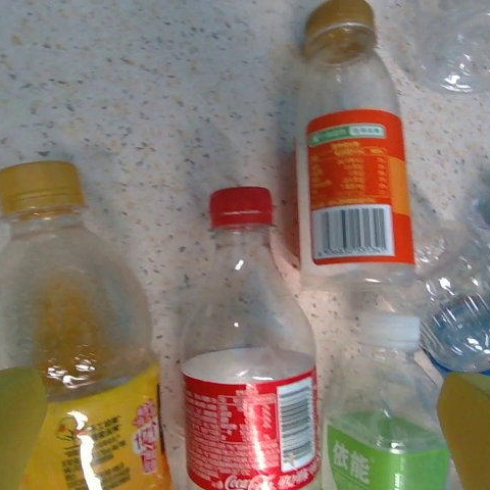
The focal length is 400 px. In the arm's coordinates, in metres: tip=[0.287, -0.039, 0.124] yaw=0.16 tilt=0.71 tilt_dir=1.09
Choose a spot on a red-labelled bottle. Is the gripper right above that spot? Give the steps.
Red-labelled bottle: at (250, 408)
Where the gripper would land: (135, 330)
Error right in the picture ≈ 0.034 m
Error up in the picture ≈ -0.025 m
Picture right, in the arm's axes = (cos(yaw), sin(yaw)) = (cos(0.16), sin(0.16)) = (0.987, 0.159)
Picture up, in the arm's axes = (-sin(yaw), cos(yaw)) = (-0.159, 0.987)
Move = error right × picture right + error up × picture up = 0.034 × (0.987, 0.159) + (-0.025) × (-0.159, 0.987) = (0.038, -0.019) m
Goal = tip + move = (0.287, -0.039) + (0.038, -0.019) = (0.325, -0.058) m
Distance to move = √(0.038² + (-0.019)²) = 0.042 m
Lined up (within 0.02 m)? 0.042 ≥ 0.02, so no
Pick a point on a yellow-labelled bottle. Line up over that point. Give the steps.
Yellow-labelled bottle: at (77, 337)
Where the gripper would land: (135, 330)
Error right in the picture ≈ -0.031 m
Error up in the picture ≈ 0.007 m
Picture right, in the arm's axes = (cos(yaw), sin(yaw)) = (cos(0.16), sin(0.16)) = (0.987, 0.159)
Picture up, in the arm's axes = (-sin(yaw), cos(yaw)) = (-0.159, 0.987)
Move = error right × picture right + error up × picture up = -0.031 × (0.987, 0.159) + 0.007 × (-0.159, 0.987) = (-0.032, 0.002) m
Goal = tip + move = (0.287, -0.039) + (-0.032, 0.002) = (0.255, -0.037) m
Distance to move = √((-0.032)² + 0.002²) = 0.032 m
Lined up before moving (within 0.02 m)? 0.032 ≥ 0.02, so no
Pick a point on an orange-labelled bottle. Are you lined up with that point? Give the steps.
Orange-labelled bottle: at (352, 184)
Where the gripper would land: (135, 330)
Error right in the picture ≈ 0.087 m
Error up in the picture ≈ 0.070 m
Picture right, in the arm's axes = (cos(yaw), sin(yaw)) = (cos(0.16), sin(0.16)) = (0.987, 0.159)
Picture up, in the arm's axes = (-sin(yaw), cos(yaw)) = (-0.159, 0.987)
Move = error right × picture right + error up × picture up = 0.087 × (0.987, 0.159) + 0.070 × (-0.159, 0.987) = (0.075, 0.083) m
Goal = tip + move = (0.287, -0.039) + (0.075, 0.083) = (0.362, 0.044) m
Distance to move = √(0.075² + 0.083²) = 0.112 m
Lined up (within 0.02 m)? 0.112 ≥ 0.02, so no
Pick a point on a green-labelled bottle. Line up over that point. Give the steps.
Green-labelled bottle: at (383, 449)
Where the gripper would land: (135, 330)
Error right in the picture ≈ 0.108 m
Error up in the picture ≈ -0.056 m
Picture right, in the arm's axes = (cos(yaw), sin(yaw)) = (cos(0.16), sin(0.16)) = (0.987, 0.159)
Picture up, in the arm's axes = (-sin(yaw), cos(yaw)) = (-0.159, 0.987)
Move = error right × picture right + error up × picture up = 0.108 × (0.987, 0.159) + (-0.056) × (-0.159, 0.987) = (0.115, -0.038) m
Goal = tip + move = (0.287, -0.039) + (0.115, -0.038) = (0.402, -0.077) m
Distance to move = √(0.115² + (-0.038)²) = 0.121 m
Lined up before moving (within 0.02 m)? 0.121 ≥ 0.02, so no
